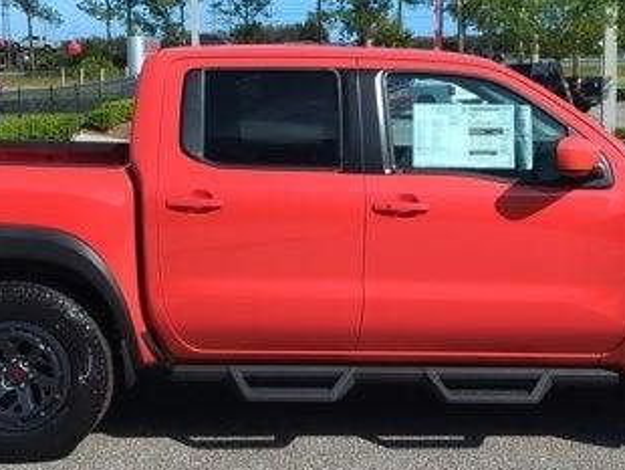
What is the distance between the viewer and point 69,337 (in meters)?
4.86

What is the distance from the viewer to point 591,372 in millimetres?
4951

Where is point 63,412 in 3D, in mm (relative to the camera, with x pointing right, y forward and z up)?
(-1045, 4909, -745)

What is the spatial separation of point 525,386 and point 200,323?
4.59ft

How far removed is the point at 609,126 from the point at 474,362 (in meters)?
16.3

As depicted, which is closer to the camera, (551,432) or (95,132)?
(551,432)

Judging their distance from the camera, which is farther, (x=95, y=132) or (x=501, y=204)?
(x=95, y=132)

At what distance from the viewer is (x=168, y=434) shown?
536 centimetres

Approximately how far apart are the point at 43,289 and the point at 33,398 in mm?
473

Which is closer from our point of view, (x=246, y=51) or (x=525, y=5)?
(x=246, y=51)

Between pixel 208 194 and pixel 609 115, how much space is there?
16572mm

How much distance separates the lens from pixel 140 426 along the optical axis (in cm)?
550

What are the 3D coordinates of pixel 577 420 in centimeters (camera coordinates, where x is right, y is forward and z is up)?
(125, 552, -88)

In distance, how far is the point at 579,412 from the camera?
5652 millimetres

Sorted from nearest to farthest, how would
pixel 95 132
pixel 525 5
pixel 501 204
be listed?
pixel 501 204, pixel 95 132, pixel 525 5

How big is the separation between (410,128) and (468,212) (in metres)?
0.45

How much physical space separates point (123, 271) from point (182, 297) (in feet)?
0.87

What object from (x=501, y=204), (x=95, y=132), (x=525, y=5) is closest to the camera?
(x=501, y=204)

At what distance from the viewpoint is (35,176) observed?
487cm

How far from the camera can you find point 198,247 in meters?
4.82

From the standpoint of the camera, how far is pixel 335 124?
491 cm

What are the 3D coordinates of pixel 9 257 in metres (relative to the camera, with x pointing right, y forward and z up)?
(-1.25, 4.82, -0.09)

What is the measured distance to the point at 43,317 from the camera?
485 cm
